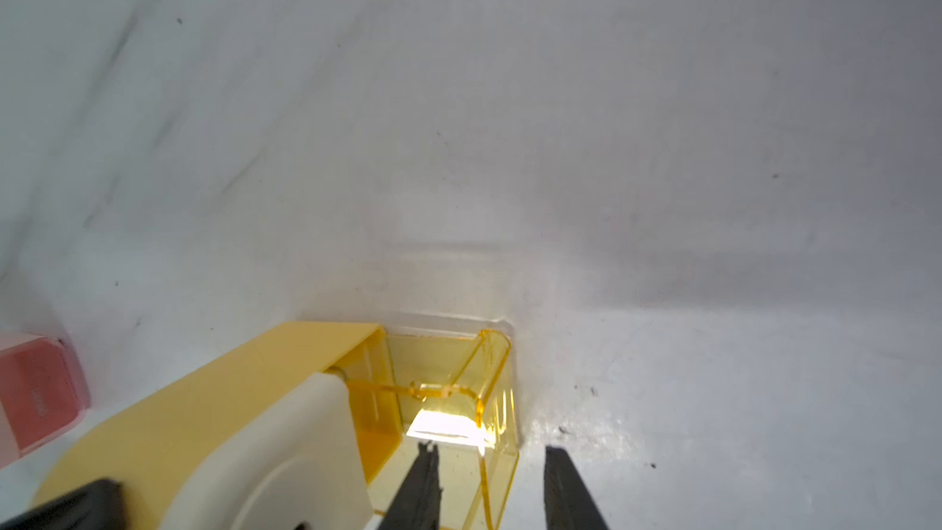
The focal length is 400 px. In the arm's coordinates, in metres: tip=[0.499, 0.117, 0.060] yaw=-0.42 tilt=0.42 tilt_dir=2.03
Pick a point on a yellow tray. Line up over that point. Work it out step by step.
Yellow tray: pixel (489, 365)
Spot straight below the gripper: (533, 386)
Offset right in the picture ≈ -0.014 m
Offset up in the picture ≈ 0.005 m
Picture right, in the arm's axes = (cos(yaw), sin(yaw)) = (cos(-0.42), sin(-0.42)) = (0.913, -0.408)
Picture up, in the arm's axes = (-sin(yaw), cos(yaw)) = (0.408, 0.913)
Move = offset right · picture right + offset up · picture up = -0.014 · (0.913, -0.408) + 0.005 · (0.408, 0.913) = (-0.011, 0.010) m
New position = tip + move = (0.499, 0.117) + (-0.011, 0.010) = (0.488, 0.127) m
Distance to move = √((-0.011)² + 0.010²) = 0.015 m
Lined up before moving (within 0.02 m)? 0.015 < 0.02, so yes
